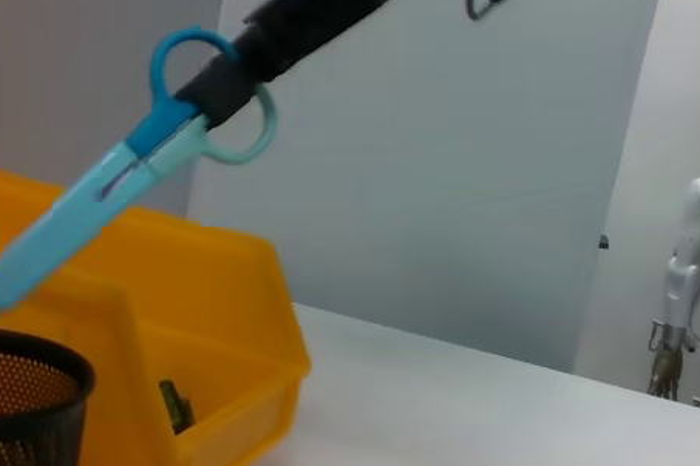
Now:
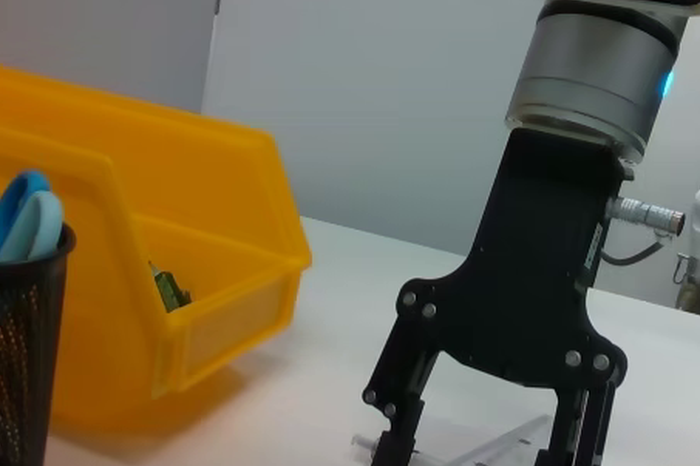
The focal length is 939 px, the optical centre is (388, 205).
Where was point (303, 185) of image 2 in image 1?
[291, 270]
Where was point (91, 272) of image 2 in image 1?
[102, 396]
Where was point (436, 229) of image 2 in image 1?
[422, 313]
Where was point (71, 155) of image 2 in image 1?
[86, 281]
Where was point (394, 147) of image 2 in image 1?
[381, 232]
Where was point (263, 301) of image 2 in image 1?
[265, 413]
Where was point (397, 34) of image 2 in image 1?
[385, 123]
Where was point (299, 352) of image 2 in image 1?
[295, 457]
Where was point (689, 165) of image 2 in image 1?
[663, 232]
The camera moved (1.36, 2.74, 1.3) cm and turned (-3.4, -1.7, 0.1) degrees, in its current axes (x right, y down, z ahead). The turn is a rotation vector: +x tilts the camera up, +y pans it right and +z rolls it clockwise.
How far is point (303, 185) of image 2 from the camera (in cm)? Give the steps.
In image 1: (291, 270)
Lens distortion: small
Without the rotation = (291, 270) rotated by (3.4, 1.7, -0.1) degrees = (319, 214)
Parallax in y = 214 − 185 = 29 px
Pixels from centre = 214 − 205 = 9 px
Depth = (focal length × move down − pixels from centre × move ahead) / parallax = (939 × 2.74 − 9 × 1.3) / 29 = (2572.86 − 11.7) / 29 = 2561.16 / 29 = 88.3 cm
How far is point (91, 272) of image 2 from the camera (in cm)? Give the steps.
In image 1: (102, 396)
Lens distortion: small
Without the rotation = (102, 396) rotated by (3.4, 1.7, -0.1) degrees = (135, 338)
Parallax in y = 338 − 272 = 66 px
Pixels from centre = 338 − 205 = 133 px
Depth = (focal length × move down − pixels from centre × move ahead) / parallax = (939 × 2.74 − 133 × 1.3) / 66 = (2572.86 − 172.9) / 66 = 2399.96 / 66 = 36.4 cm
